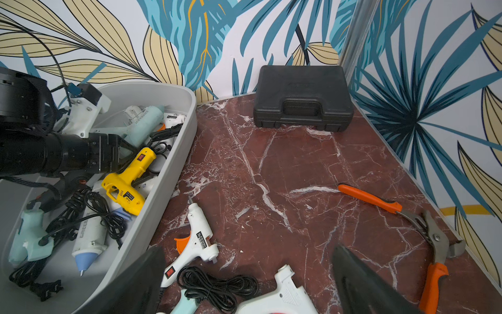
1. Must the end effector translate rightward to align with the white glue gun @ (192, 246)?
no
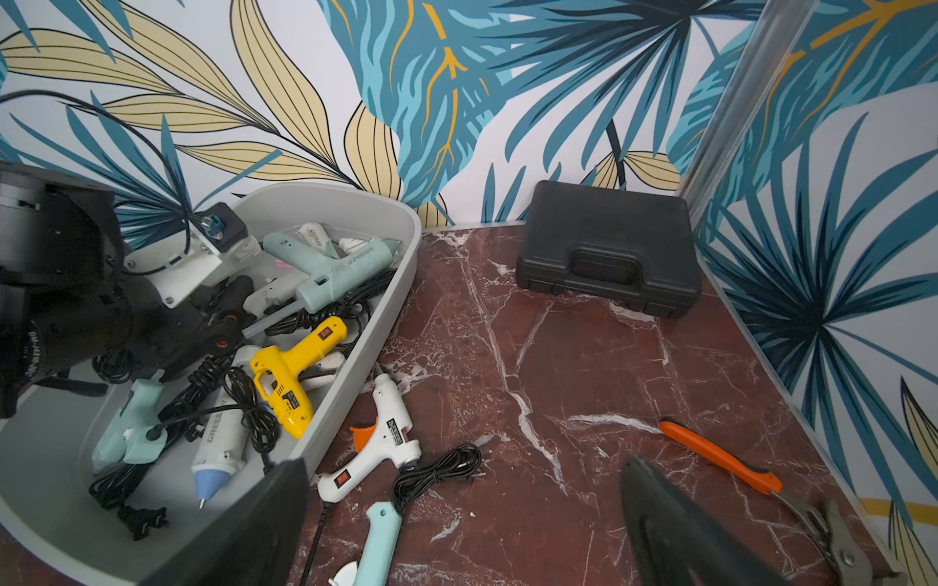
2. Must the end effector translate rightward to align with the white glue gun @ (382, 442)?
no
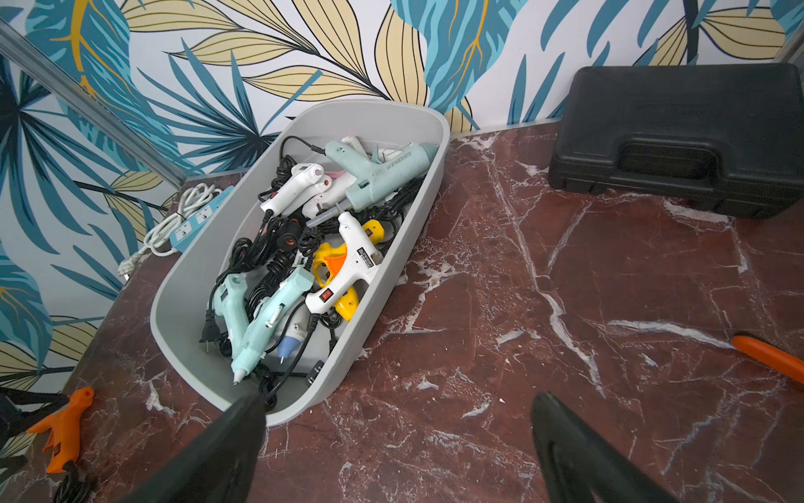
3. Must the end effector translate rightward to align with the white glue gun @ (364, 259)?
no
